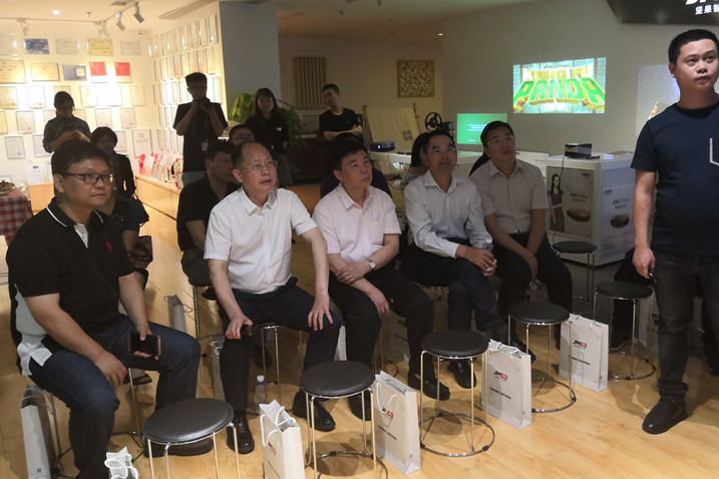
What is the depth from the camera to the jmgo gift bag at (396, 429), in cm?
265.7
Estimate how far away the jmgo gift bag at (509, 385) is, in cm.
294.2
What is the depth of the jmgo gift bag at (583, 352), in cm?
322.4
